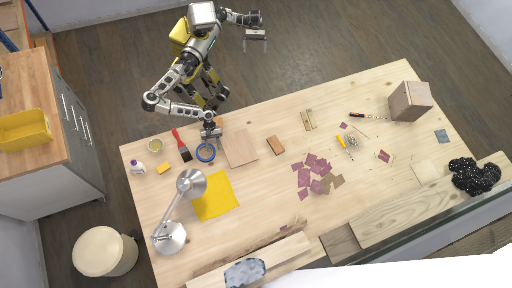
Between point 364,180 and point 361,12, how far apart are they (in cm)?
262.7

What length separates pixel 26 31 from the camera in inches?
89.86

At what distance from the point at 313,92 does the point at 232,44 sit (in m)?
1.55

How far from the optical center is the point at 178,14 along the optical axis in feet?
10.89

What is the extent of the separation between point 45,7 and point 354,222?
3164mm

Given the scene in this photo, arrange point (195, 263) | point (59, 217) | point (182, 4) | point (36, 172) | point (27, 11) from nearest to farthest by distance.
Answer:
point (195, 263), point (36, 172), point (59, 217), point (27, 11), point (182, 4)

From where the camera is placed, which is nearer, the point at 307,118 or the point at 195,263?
the point at 195,263

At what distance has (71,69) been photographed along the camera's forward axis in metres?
2.91

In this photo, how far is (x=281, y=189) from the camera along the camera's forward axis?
172.4 centimetres

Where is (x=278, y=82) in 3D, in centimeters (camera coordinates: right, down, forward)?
(22.7, -62.1, 312.0)

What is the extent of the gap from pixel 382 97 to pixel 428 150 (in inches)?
17.34

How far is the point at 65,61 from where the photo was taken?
293.5cm

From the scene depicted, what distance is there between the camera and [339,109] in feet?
6.49

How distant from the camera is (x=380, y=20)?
3.63 m

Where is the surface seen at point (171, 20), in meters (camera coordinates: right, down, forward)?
(-0.896, -1.310, 3.276)

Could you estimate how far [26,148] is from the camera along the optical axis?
1.66 metres

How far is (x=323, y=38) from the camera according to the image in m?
3.42

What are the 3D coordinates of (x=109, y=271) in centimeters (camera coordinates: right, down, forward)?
(-89.5, 77.9, 188.7)

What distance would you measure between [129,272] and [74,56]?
81.88 inches

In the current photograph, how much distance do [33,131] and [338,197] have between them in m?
1.73

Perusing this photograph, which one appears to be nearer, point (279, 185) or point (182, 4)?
point (279, 185)

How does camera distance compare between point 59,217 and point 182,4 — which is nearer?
point 59,217

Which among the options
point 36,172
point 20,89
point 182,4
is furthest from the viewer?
point 182,4
